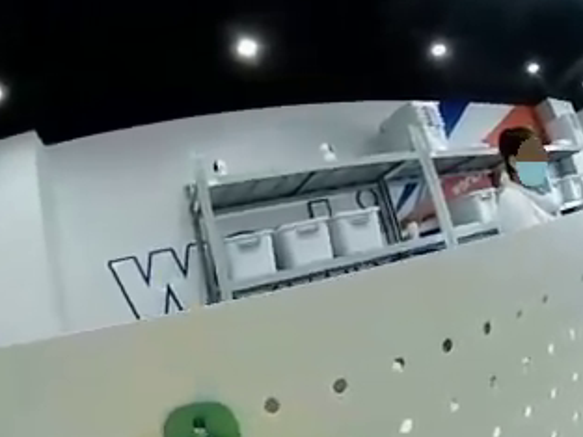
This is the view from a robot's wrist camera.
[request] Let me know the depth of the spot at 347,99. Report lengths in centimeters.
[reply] 335.0 centimeters.
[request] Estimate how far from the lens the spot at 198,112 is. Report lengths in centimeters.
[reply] 282.9 centimeters.
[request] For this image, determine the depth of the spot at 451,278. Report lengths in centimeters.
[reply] 15.6 centimeters.
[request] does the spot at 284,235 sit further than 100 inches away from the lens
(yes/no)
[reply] No.
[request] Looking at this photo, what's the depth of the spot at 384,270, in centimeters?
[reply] 14.6 centimeters.
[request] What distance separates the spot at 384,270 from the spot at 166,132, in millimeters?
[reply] 2788 millimeters.
